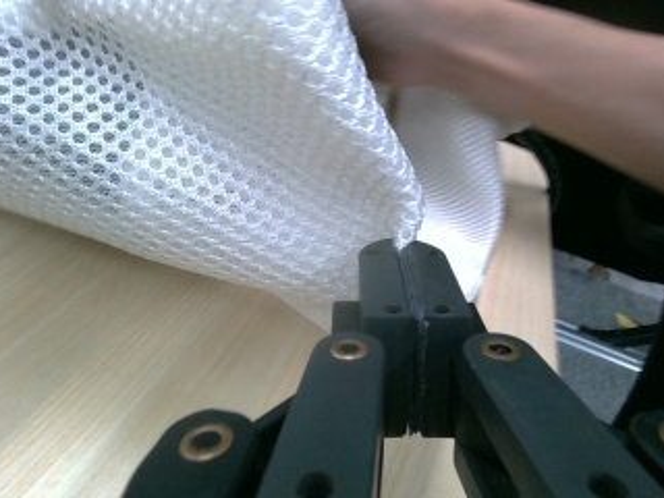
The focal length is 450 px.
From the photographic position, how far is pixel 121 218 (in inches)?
6.18

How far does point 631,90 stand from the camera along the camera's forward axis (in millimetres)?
199

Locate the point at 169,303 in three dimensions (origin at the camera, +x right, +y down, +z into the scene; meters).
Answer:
(-0.060, 0.020, 0.170)

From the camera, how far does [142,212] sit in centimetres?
15.0

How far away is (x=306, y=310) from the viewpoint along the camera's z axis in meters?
0.166

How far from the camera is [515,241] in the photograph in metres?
0.273

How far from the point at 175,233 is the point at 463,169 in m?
0.141

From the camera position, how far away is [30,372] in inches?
5.47

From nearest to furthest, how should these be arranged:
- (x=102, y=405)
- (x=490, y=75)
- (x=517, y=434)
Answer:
(x=517, y=434)
(x=102, y=405)
(x=490, y=75)

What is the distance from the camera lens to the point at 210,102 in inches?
5.41

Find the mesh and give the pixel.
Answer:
(227, 133)

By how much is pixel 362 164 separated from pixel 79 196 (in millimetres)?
101

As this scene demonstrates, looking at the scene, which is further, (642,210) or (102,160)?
(642,210)

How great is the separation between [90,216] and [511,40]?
19.4cm

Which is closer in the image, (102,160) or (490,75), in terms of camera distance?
(102,160)

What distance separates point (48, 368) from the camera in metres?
0.141

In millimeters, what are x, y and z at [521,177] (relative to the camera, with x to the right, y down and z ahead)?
(150, -57, 347)

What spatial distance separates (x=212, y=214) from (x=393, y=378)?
8.6 centimetres
